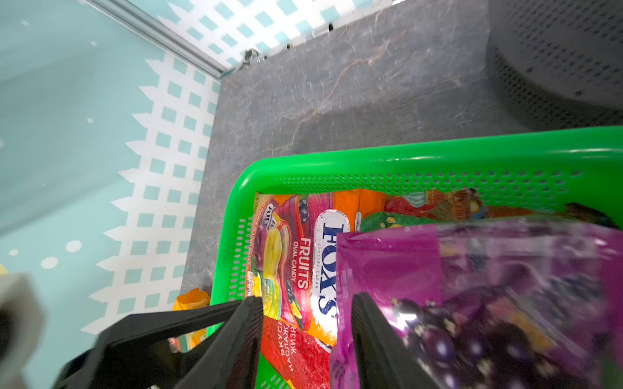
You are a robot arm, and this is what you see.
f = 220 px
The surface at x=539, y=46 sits 152 millimeters from the camera.
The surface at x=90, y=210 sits 440 millimeters from the camera.
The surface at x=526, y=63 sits 155 millimeters from the camera.
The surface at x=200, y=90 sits 594 millimeters from the camera.
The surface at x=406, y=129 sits 266 millimeters from the camera.
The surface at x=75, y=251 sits 426 millimeters from the camera.
